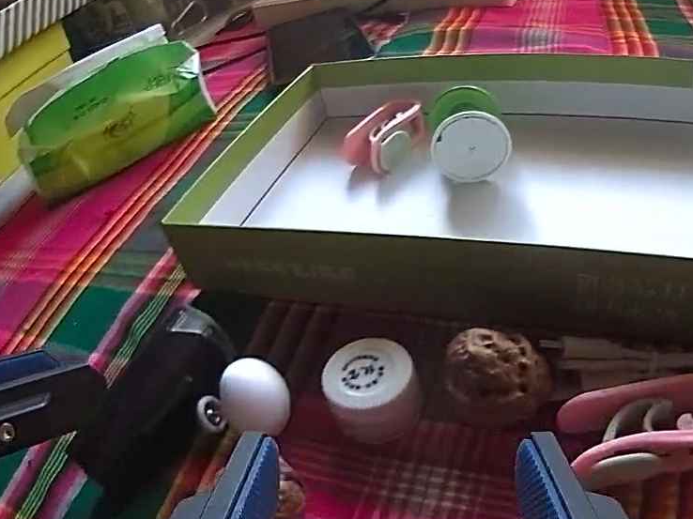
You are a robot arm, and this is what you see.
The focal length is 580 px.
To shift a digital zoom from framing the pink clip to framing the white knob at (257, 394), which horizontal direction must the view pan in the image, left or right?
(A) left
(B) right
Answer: A
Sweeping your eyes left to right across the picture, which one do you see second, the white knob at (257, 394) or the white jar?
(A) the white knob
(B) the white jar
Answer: B
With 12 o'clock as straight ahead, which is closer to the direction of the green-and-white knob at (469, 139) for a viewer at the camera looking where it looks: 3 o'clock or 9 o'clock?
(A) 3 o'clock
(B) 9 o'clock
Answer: A
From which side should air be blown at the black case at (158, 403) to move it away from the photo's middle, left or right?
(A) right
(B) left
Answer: A
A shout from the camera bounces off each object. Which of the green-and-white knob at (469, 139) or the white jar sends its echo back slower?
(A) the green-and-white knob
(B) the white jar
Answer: A
